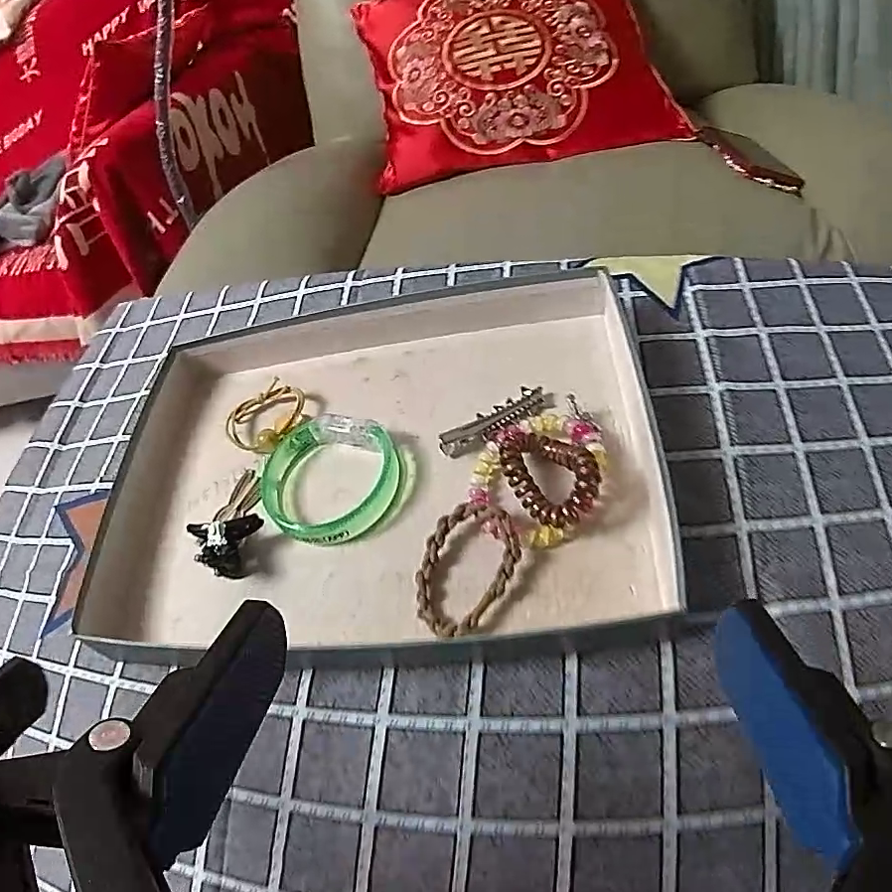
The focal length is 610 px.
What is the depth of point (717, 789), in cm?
19.6
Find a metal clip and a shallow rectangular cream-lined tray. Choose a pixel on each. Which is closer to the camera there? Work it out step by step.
Metal clip: pixel (455, 442), depth ≈ 30.4 cm
Shallow rectangular cream-lined tray: pixel (427, 362), depth ≈ 35.9 cm
Depths: 30.4 < 35.9
Closer to the camera: metal clip
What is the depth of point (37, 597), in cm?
30.4
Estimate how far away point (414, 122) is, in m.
0.715
